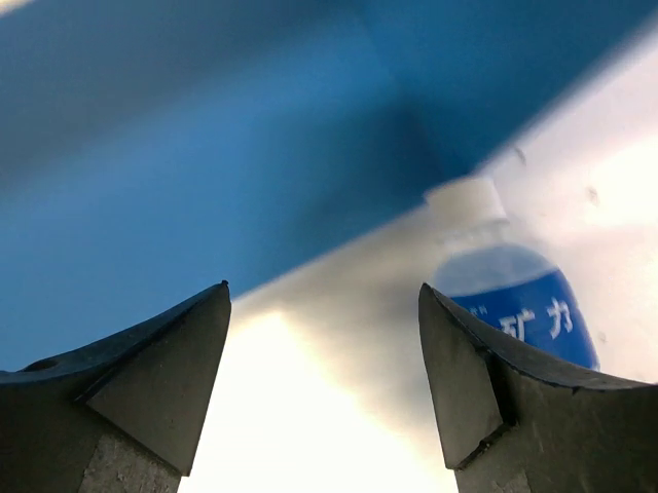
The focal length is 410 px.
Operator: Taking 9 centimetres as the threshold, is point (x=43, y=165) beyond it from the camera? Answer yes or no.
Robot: yes
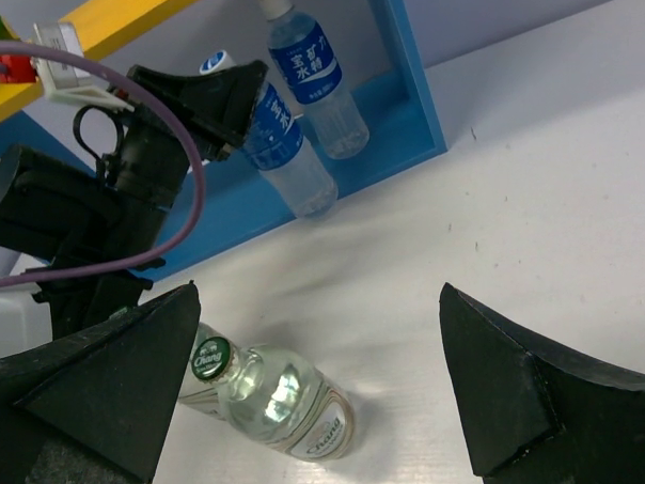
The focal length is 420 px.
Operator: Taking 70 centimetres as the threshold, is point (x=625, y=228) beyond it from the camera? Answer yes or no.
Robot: no
